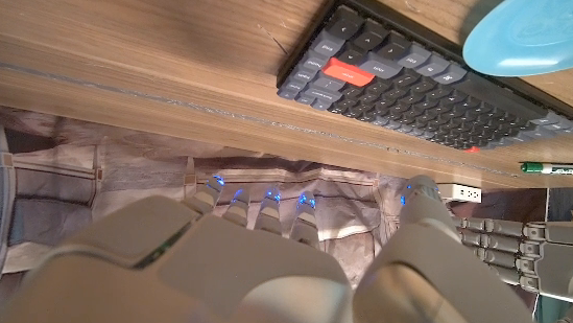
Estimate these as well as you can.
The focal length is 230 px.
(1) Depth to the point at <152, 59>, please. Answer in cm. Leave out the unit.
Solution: 23.9
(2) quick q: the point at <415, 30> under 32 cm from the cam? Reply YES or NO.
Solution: YES.
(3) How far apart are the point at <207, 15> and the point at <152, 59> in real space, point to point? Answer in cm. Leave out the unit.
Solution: 10.0
